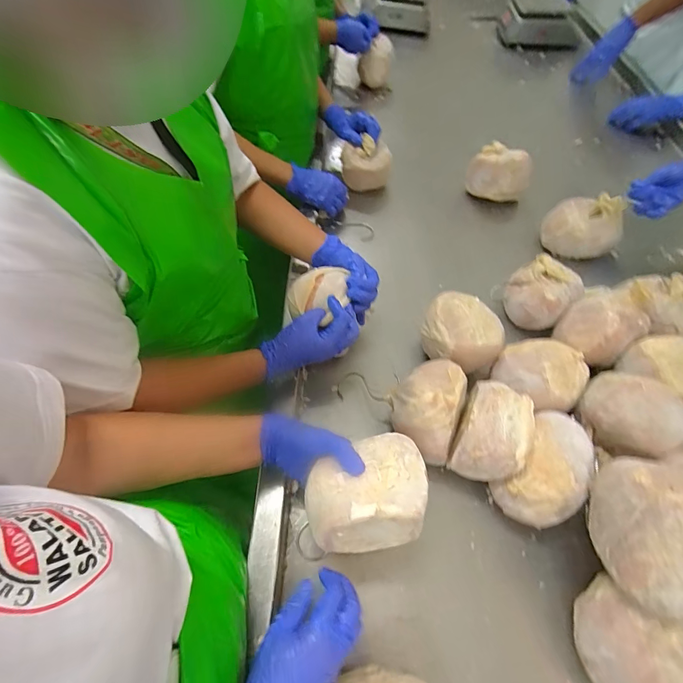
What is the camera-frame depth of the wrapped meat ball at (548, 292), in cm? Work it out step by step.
Edges: (564, 264), (512, 323)
Physical span parallel to the image plane ≈ 14.2 cm
Apparent span = √((564 − 512)² + (323 − 264)²) = 79 px
Focal length ≈ 380 px
Distance from the camera = focal length × physical span ÷ apparent span = 380 × 14.2 ÷ 79 = 68.3 cm
